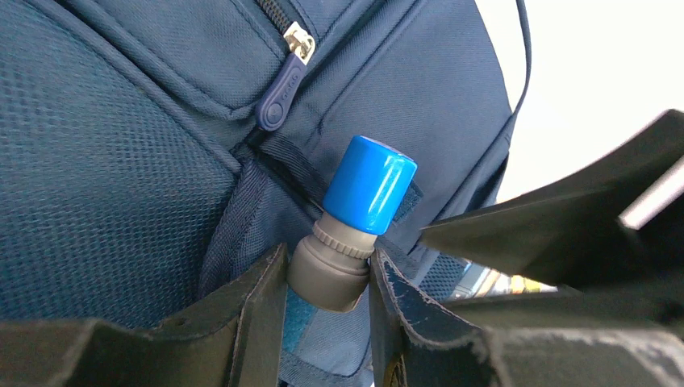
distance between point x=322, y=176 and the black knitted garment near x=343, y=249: black knitted garment not found
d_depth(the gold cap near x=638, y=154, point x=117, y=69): not found
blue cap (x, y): x=369, y=185
